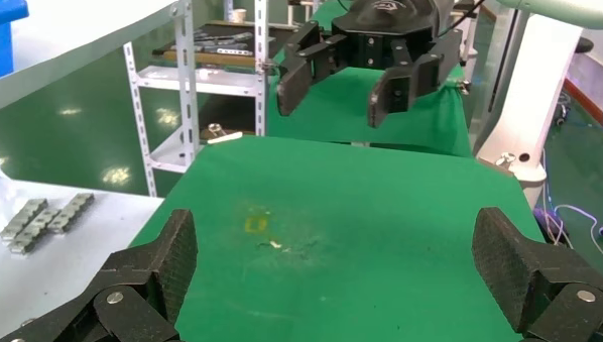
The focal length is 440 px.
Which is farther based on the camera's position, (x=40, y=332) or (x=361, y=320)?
(x=361, y=320)

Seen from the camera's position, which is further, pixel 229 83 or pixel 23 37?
pixel 229 83

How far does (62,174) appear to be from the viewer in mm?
2273

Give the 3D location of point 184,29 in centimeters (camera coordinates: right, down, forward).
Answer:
(-20.3, -24.4, 77.3)

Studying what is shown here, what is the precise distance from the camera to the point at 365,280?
572mm

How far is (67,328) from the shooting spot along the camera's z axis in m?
0.098

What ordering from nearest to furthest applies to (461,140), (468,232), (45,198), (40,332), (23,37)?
(40,332) → (23,37) → (468,232) → (45,198) → (461,140)

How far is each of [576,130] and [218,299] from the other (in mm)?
3412

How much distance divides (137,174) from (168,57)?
843 mm

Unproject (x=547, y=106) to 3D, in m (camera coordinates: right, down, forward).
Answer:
(1.016, -0.266, 1.817)

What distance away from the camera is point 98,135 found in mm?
2634

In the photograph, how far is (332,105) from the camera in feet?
4.640

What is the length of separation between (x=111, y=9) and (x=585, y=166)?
2964mm

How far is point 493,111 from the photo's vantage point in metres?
1.961

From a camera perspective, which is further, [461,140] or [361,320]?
[461,140]

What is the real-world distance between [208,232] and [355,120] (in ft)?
2.919

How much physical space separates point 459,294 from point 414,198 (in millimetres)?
218

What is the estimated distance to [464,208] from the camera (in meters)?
0.731

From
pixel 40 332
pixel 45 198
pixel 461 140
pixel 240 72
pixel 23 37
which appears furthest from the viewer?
pixel 240 72

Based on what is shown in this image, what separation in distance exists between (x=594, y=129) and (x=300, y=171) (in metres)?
3.257

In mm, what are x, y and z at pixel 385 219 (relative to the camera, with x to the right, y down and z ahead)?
(133, 77, 691)

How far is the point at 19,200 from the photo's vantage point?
2.904ft

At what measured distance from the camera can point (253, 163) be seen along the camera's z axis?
81.4 cm
